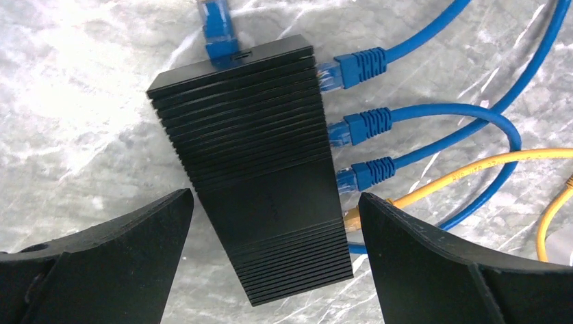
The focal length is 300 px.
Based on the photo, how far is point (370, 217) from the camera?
0.130m

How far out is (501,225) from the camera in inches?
9.65

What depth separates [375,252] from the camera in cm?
12.3

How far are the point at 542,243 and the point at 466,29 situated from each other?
205 mm

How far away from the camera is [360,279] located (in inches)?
9.16

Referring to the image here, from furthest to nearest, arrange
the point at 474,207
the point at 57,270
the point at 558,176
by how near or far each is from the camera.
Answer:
the point at 558,176
the point at 474,207
the point at 57,270

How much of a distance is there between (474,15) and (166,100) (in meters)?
0.170

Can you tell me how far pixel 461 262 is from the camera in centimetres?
6.5

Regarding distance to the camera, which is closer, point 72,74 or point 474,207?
point 72,74

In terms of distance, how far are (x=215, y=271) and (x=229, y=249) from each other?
53mm

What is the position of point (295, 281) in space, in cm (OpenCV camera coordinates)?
(0.5, 7.1, 17.4)

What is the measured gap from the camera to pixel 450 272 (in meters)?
0.068

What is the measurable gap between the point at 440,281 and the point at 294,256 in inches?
4.01

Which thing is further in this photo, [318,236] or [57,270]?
[318,236]

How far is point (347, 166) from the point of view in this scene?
0.186 m

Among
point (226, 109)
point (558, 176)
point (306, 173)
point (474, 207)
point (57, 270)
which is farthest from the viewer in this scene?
point (558, 176)

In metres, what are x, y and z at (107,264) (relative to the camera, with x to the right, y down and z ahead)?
(-0.049, 0.028, 0.080)

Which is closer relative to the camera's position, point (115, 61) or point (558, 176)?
point (115, 61)

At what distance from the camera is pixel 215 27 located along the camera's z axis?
0.423 feet

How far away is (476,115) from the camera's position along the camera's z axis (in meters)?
0.163

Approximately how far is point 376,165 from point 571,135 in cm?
17.9

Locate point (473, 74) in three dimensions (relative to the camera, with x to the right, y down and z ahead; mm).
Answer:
(115, -53, 179)

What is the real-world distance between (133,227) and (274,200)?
0.220ft
